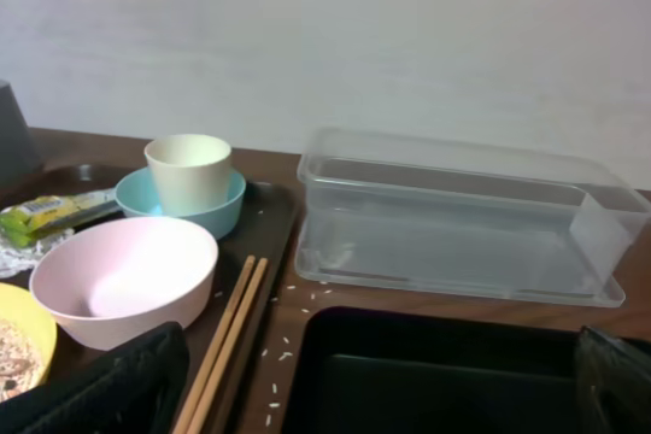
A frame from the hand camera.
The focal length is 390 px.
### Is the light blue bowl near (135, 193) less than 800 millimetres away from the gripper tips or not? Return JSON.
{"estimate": true}

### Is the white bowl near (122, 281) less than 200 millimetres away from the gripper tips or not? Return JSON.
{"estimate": false}

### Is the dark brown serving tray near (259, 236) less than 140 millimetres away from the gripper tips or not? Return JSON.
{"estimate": false}

